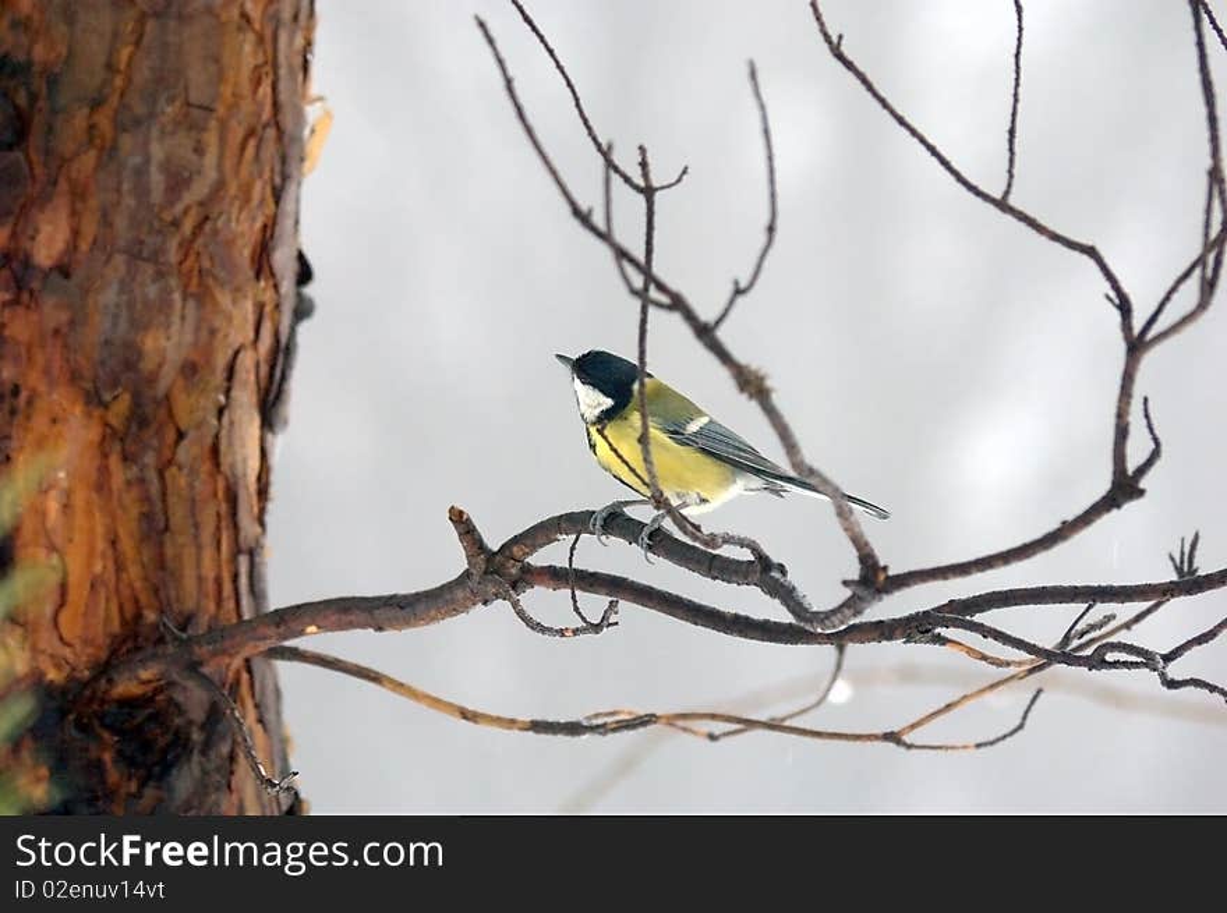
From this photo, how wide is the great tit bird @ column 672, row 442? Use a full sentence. A gripper closing on the great tit bird @ column 672, row 442 needs an opening of about 5.3 centimeters.
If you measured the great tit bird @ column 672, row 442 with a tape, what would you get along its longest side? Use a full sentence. The longest measurement of the great tit bird @ column 672, row 442 is around 13.4 centimeters.
